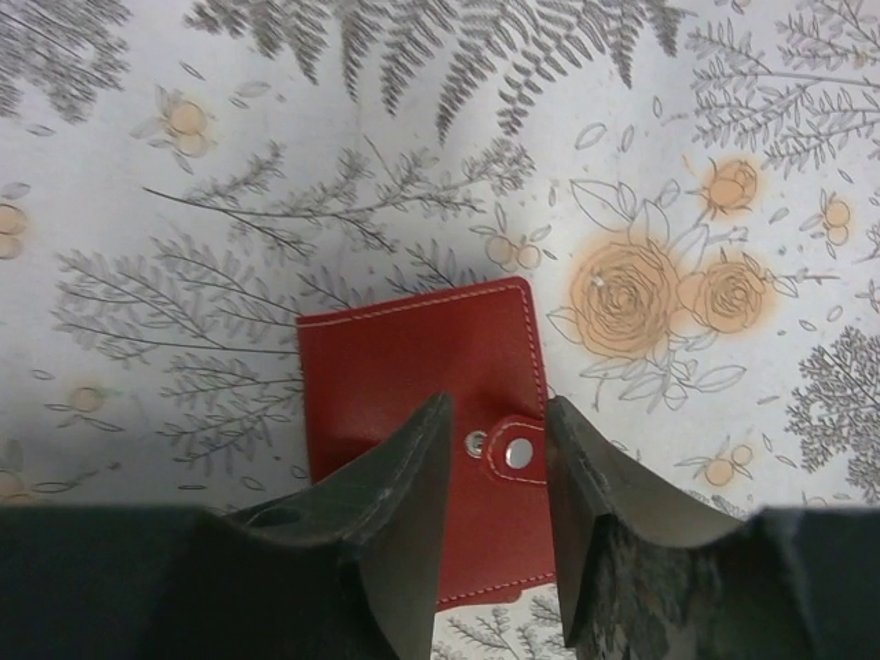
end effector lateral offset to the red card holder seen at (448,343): Left 1.6 centimetres
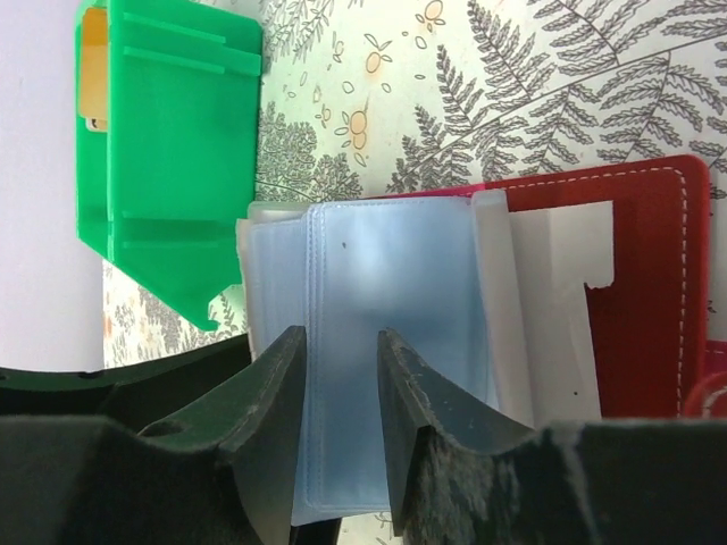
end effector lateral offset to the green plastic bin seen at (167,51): Left 8.4 centimetres
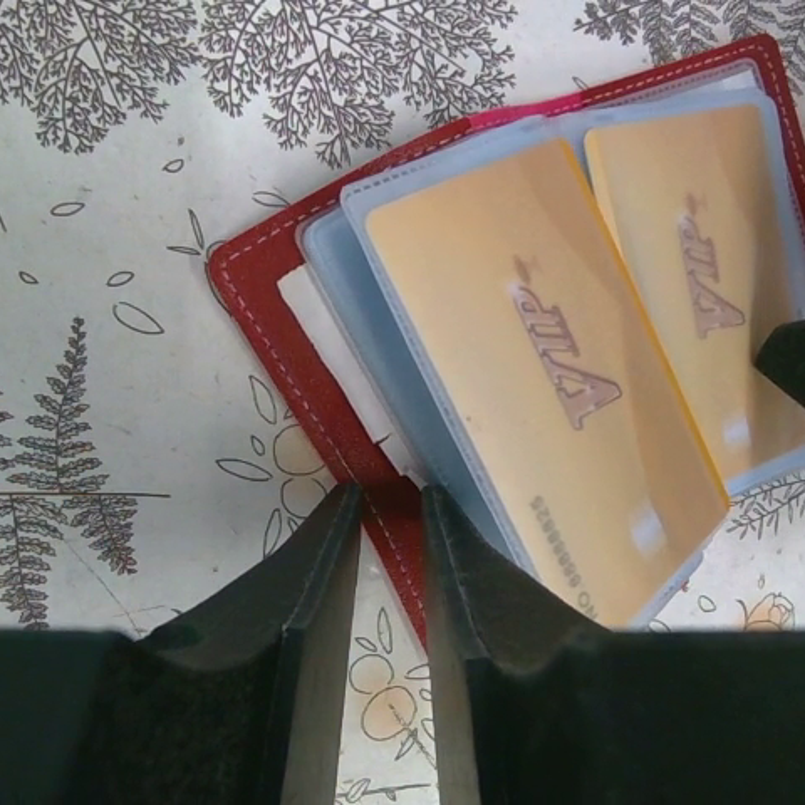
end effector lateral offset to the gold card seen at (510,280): Right 2.2 centimetres
